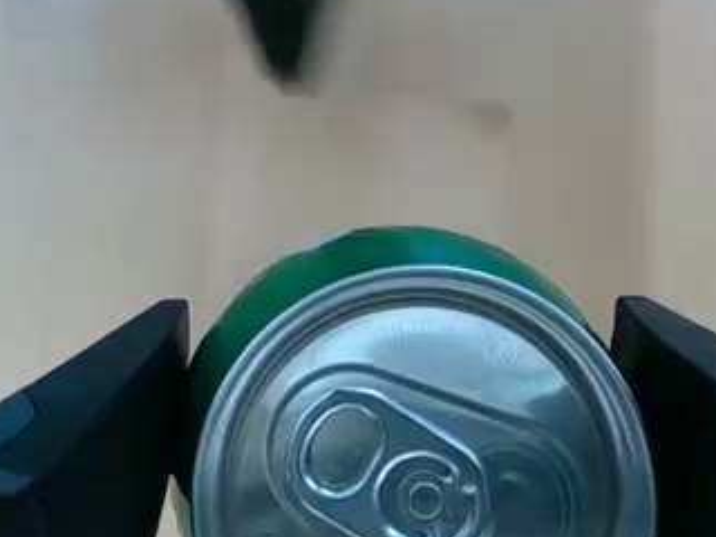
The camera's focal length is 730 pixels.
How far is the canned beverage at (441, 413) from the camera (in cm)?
8.0
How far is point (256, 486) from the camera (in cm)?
7.7
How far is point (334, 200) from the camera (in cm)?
23.8
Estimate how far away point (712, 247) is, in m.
0.24
